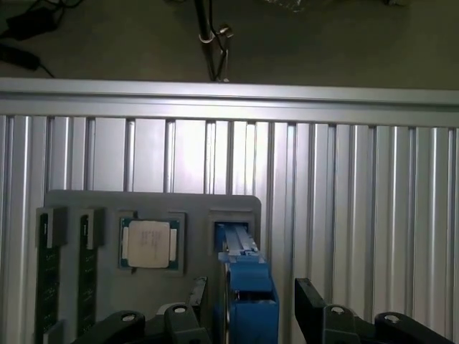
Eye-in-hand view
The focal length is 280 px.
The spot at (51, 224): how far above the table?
1.3 inches.
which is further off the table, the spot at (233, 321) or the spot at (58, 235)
The spot at (233, 321).
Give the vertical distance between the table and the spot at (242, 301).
6.3 inches.
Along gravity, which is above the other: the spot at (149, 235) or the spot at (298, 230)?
The spot at (149, 235).
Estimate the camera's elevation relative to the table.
10.8 inches.
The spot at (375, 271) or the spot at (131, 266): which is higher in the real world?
The spot at (131, 266).
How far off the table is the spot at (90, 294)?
0.8 inches.
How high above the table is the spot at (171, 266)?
0.7 inches.
